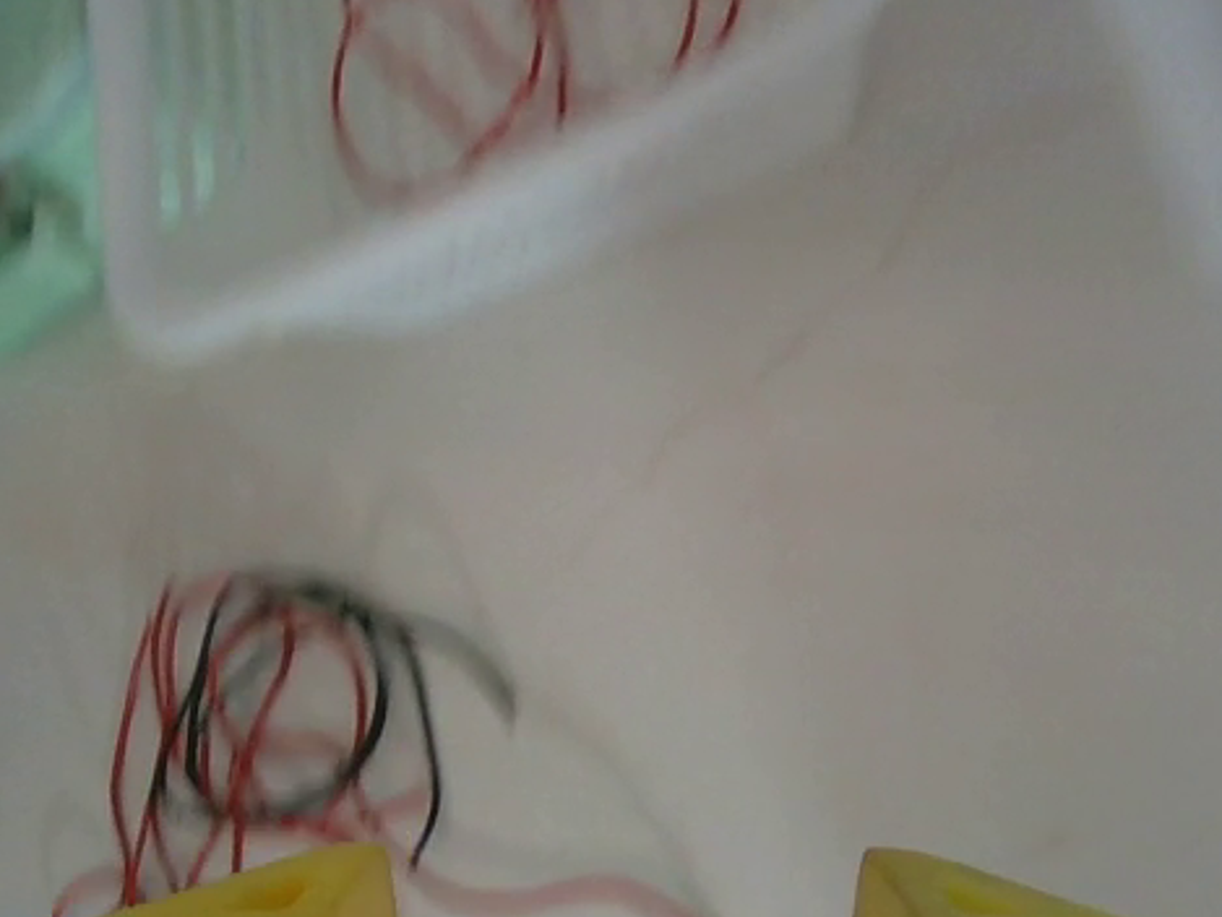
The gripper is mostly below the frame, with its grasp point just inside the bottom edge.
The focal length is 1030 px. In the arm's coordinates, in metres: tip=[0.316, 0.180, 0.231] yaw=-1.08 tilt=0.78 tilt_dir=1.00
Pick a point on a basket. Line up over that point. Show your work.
Basket: at (246, 230)
Going straight down, the gripper lands at: (959, 785)
Error right in the picture ~ -0.226 m
Error up in the picture ~ 0.190 m
Picture right, in the arm's axes = (cos(yaw), sin(yaw)) = (cos(-1.08), sin(-1.08)) = (0.471, -0.882)
Picture up, in the arm's axes = (-sin(yaw), cos(yaw)) = (0.882, 0.471)
Move = error right * picture right + error up * picture up = -0.226 * (0.471, -0.882) + 0.190 * (0.882, 0.471) = (0.061, 0.289) m
Target = tip + move = (0.316, 0.180) + (0.061, 0.289) = (0.377, 0.469) m
Length of the move = sqrt(0.061**2 + 0.289**2) = 0.295 m
Lined up before moving (within 0.02 m)? 0.295 >= 0.02, so no
